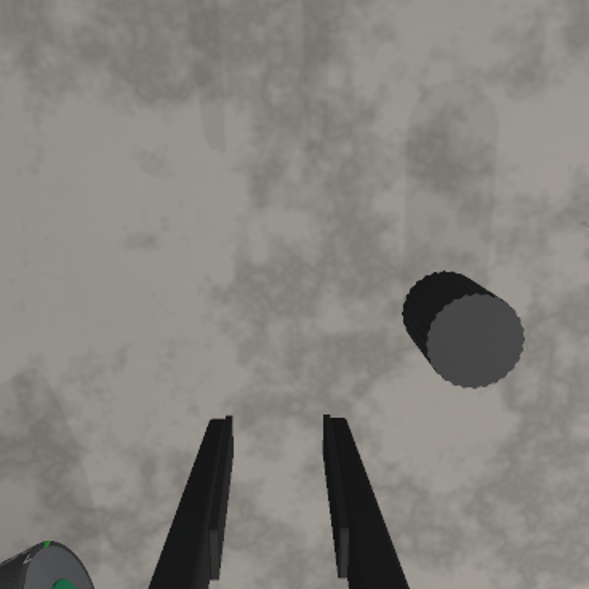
The Euclidean distance from the gripper fingertips to the cap located at x=463, y=328 is 4.7 cm.
The Euclidean distance from the gripper fingertips to the spot at pixel x=524, y=474 is 8.4 cm.
